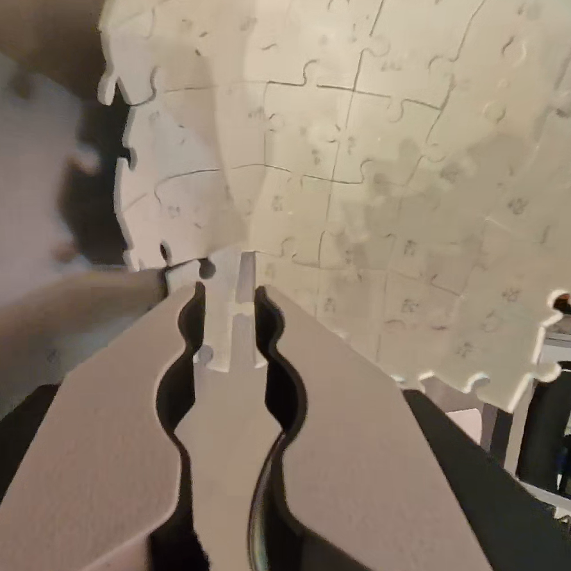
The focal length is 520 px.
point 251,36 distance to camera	0.147 meters.
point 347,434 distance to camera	0.085 meters.
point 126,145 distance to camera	0.126 meters.
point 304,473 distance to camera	0.076 meters.
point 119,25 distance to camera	0.108 meters.
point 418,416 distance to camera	0.090 meters.
